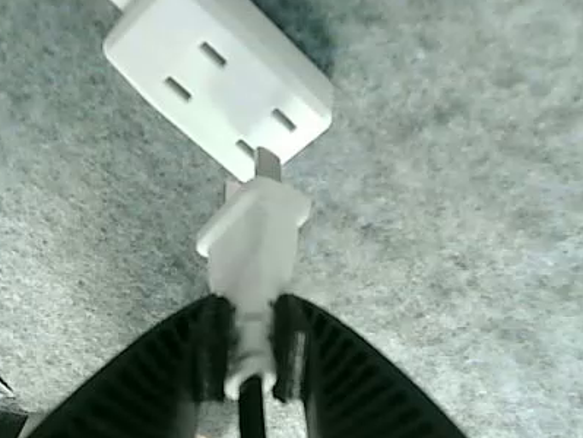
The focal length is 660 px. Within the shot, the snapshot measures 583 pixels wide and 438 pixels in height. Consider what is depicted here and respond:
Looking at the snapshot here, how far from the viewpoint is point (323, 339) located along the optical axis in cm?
11.4

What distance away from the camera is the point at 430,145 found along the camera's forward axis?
0.559 ft

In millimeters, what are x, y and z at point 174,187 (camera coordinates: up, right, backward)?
(9, -33, -185)

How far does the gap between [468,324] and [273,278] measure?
0.105m

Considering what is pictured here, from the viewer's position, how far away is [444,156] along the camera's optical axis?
6.78 inches

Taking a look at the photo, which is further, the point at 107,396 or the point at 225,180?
the point at 225,180

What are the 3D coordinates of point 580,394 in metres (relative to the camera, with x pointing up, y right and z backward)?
(-0.059, 0.097, -0.223)

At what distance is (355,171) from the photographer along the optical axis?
17.7 cm

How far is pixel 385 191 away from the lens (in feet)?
0.592

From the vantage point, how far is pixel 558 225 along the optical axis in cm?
18.2

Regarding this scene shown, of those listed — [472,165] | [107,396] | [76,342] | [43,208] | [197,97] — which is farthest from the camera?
[76,342]

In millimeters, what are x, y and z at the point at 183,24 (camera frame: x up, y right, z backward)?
(42, -23, -140)

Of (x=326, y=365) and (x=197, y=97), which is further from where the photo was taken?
(x=197, y=97)

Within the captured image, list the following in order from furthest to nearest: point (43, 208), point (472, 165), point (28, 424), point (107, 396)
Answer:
point (28, 424) > point (43, 208) > point (472, 165) > point (107, 396)

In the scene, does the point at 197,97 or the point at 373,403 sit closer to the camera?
the point at 373,403

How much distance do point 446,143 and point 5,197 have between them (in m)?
0.126

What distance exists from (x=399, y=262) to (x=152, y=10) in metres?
0.101

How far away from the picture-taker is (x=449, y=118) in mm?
166

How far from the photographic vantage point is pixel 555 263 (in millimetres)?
190

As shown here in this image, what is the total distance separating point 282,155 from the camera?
0.515 ft

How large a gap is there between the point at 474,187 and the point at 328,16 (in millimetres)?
61

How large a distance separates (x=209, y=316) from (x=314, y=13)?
0.254 feet

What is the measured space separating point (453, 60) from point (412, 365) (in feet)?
0.355
